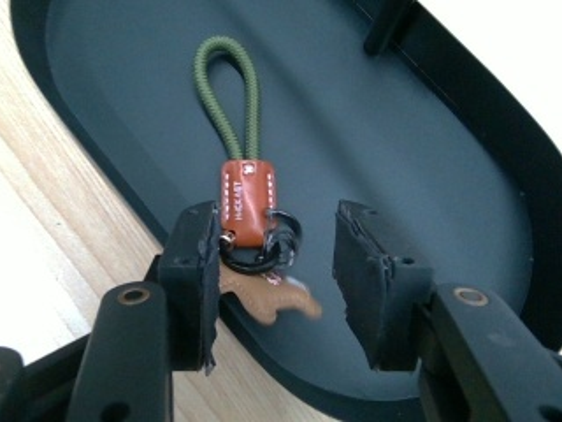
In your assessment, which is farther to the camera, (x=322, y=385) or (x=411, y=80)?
(x=411, y=80)

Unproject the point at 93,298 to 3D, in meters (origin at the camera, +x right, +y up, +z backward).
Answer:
(-0.090, -0.042, -0.175)

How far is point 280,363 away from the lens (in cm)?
17.7

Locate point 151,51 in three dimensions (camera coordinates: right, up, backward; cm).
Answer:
(-6.7, 8.3, -19.3)

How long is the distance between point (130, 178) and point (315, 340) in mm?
118

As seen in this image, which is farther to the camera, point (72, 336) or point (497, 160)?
point (497, 160)

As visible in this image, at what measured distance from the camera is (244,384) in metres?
0.175

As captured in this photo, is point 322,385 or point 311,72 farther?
point 311,72

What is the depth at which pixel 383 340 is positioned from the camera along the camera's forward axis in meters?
0.079

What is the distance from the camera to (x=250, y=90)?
190mm

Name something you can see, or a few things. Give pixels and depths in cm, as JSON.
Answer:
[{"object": "small tan charm", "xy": [273, 298], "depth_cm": 17.2}]

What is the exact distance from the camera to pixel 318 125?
0.633ft

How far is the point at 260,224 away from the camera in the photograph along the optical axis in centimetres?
17.5

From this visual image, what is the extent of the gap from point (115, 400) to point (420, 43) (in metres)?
0.194

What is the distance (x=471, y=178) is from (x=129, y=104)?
0.570 feet

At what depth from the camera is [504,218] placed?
7.54 inches

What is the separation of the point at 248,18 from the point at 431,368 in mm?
187

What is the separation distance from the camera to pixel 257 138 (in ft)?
0.617
